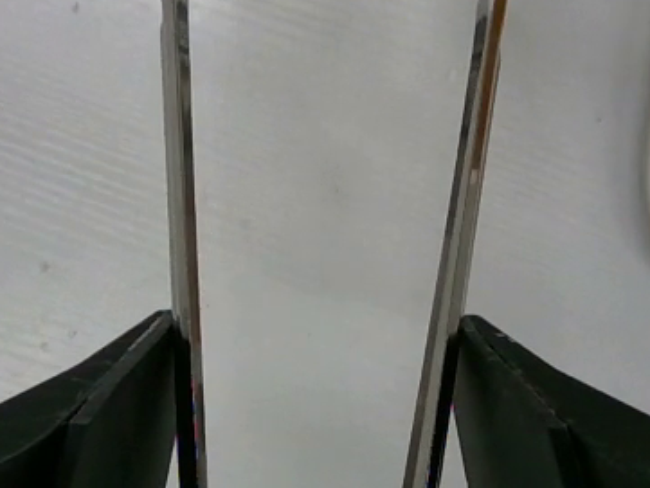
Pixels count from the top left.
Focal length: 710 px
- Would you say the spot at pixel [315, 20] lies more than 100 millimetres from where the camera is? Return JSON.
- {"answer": true}
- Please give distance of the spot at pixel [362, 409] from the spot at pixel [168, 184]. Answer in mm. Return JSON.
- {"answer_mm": 103}
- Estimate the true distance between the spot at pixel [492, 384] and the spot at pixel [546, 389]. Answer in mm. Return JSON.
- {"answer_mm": 15}
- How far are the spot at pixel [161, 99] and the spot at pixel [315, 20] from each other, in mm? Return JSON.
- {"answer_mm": 58}
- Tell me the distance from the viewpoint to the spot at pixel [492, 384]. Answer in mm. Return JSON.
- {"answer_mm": 113}
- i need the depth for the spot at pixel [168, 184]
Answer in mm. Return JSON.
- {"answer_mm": 240}
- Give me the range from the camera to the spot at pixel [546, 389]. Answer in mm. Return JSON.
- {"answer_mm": 99}
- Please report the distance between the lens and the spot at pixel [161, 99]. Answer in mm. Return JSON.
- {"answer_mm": 237}
